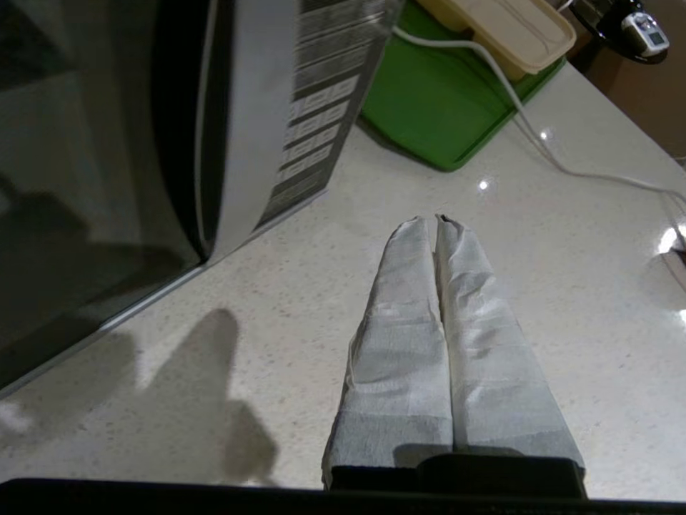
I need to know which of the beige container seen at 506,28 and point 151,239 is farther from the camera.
The beige container seen at 506,28.
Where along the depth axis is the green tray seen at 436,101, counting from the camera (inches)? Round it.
20 in.
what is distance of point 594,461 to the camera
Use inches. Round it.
14 in.
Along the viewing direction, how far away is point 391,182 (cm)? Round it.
43 cm.
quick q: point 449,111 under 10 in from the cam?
No.
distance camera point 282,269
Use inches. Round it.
14 in.
